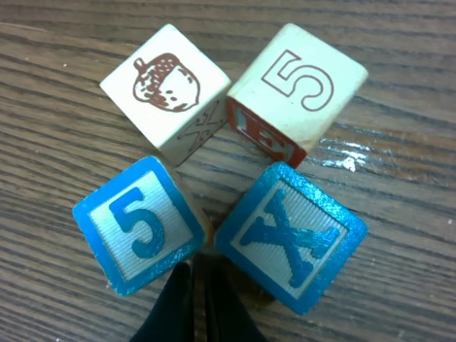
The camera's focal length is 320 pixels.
| Distance (the white acorn cube located at (167,85), the cyan cube located at (291,235)) | 57 millimeters |
| breadth of the cyan cube located at (291,235) | 31 millimeters |
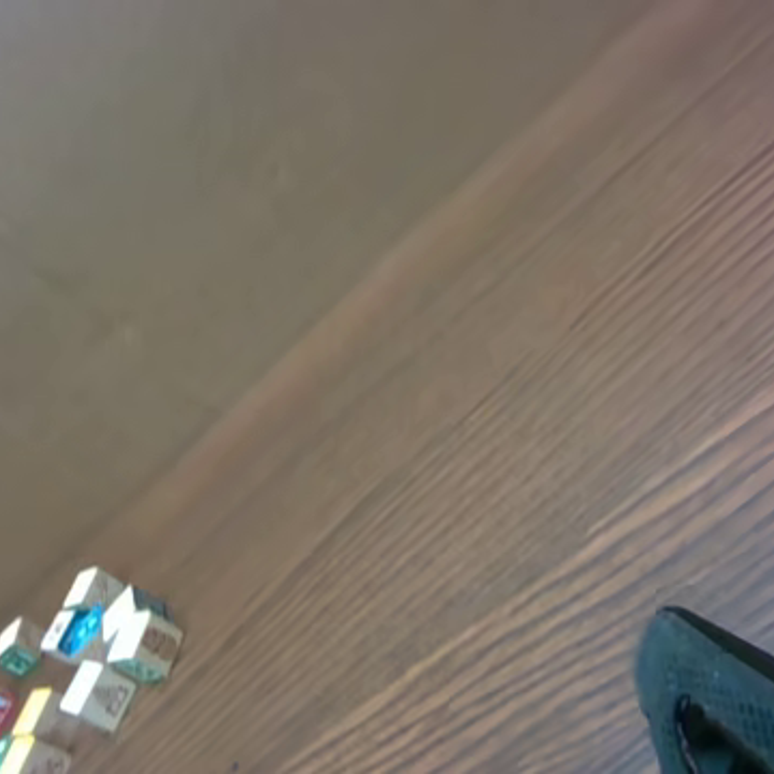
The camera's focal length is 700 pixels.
| breadth of the white acorn cube located at (99,695) | 39 millimeters |
